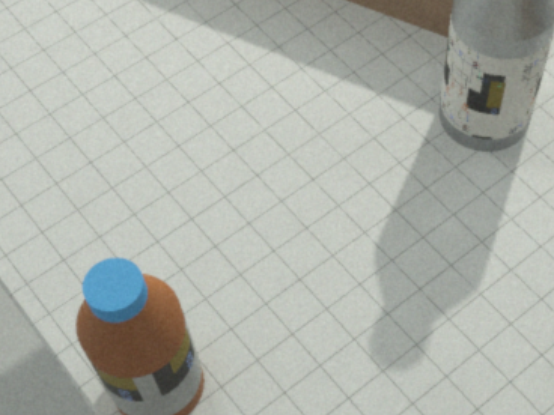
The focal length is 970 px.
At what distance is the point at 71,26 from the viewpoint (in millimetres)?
763

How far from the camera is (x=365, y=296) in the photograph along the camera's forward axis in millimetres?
625

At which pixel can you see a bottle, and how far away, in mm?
(139, 343), 503 mm

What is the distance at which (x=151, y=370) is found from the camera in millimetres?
518

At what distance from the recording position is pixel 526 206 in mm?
652

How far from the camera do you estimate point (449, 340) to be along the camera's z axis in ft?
1.983

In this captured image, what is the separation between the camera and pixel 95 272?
0.492 meters

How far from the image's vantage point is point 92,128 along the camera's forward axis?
71.0cm
